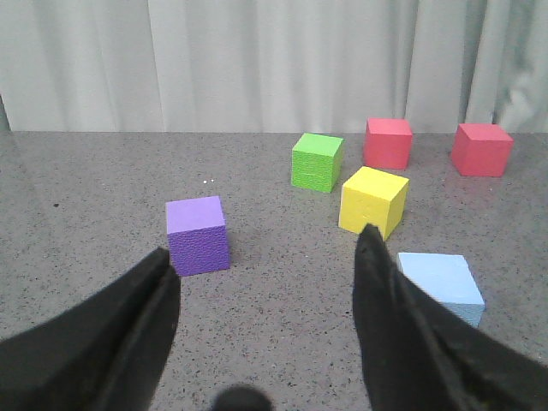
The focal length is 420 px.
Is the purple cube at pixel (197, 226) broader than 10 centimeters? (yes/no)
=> No.
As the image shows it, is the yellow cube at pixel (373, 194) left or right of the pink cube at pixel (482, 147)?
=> Left.
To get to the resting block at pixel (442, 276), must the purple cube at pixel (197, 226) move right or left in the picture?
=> Right.
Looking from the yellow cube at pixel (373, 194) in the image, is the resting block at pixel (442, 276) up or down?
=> Down.
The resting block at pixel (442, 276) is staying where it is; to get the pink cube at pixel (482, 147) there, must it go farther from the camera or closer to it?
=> Closer.
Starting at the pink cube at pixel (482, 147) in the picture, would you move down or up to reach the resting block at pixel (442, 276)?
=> Down.
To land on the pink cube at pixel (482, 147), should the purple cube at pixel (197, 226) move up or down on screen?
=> Up.
